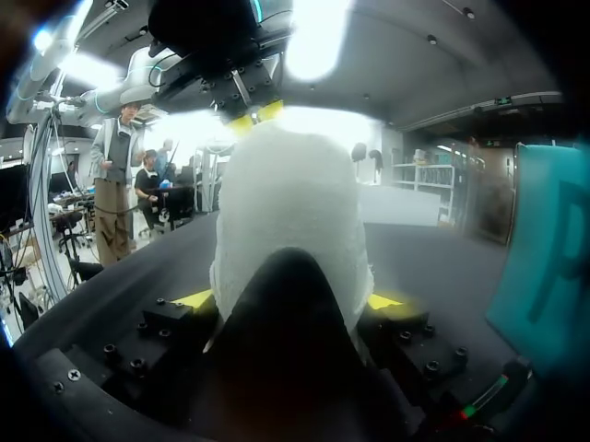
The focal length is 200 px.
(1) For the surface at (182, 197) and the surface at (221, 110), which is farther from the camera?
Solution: surface at (182, 197)
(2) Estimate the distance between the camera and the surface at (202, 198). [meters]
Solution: 2.12
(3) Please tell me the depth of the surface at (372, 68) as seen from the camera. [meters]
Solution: 2.70
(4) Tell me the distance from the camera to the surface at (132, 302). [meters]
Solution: 0.12
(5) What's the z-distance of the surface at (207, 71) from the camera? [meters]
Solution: 0.11
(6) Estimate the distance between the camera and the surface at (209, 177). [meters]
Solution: 2.05
